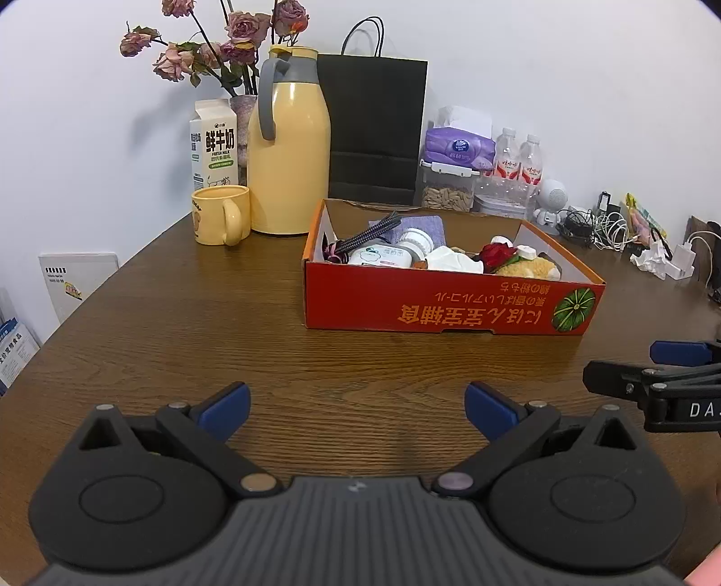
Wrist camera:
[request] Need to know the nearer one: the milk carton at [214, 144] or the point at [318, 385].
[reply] point at [318, 385]
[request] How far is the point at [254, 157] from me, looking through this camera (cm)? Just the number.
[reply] 47.7
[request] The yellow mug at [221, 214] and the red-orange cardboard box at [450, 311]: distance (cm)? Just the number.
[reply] 35.3
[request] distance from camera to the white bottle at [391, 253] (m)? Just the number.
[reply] 0.350
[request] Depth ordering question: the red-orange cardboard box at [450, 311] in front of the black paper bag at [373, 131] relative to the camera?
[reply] yes
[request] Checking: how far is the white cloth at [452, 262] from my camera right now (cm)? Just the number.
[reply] 36.0
